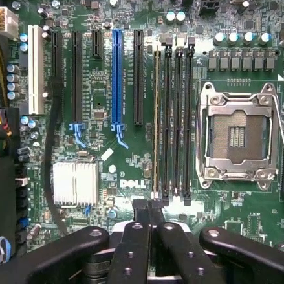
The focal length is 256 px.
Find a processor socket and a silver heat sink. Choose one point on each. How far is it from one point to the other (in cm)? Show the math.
Processor socket: at (237, 132), depth ≈ 24.3 cm
Silver heat sink: at (76, 183), depth ≈ 25.7 cm
Difference across the image ≈ 16.6 cm
Depth difference = 25.7 − 24.3 = 1.4 cm
Total distance = √(difference across the image² + depth difference²) = √(16.6² + 1.4²) = 16.7 cm
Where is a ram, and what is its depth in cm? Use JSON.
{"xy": [157, 122], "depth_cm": 25.1}
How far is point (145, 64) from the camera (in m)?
0.250
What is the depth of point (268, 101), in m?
0.235
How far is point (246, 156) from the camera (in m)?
0.244
